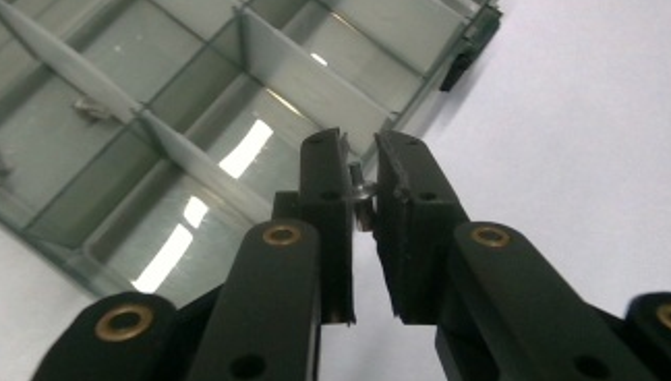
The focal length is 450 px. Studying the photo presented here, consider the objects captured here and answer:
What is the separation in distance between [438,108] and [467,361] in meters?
0.140

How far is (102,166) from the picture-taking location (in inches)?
5.38

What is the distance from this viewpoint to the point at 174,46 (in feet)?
0.616

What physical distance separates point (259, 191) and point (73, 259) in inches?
2.80

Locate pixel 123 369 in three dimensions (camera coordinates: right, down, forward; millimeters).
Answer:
(-26, 22, 54)

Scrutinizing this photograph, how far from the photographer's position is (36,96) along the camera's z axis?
6.81 inches

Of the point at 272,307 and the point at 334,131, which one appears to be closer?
the point at 272,307

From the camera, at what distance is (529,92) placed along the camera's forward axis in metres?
0.210

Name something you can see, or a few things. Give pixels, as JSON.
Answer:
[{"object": "small silver screw", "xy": [359, 189]}]

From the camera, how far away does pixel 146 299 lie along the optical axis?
6.7cm

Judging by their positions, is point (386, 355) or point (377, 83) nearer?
point (386, 355)

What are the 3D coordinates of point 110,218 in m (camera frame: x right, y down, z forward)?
(-0.083, 0.010, 0.165)

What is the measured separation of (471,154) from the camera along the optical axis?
0.645ft

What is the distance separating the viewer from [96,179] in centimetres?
13.8

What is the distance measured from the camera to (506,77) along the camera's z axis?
0.211 m

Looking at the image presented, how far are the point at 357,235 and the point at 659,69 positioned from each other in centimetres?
18.0

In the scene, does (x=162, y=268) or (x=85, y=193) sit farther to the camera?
(x=162, y=268)

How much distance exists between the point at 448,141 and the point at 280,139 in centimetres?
7.2
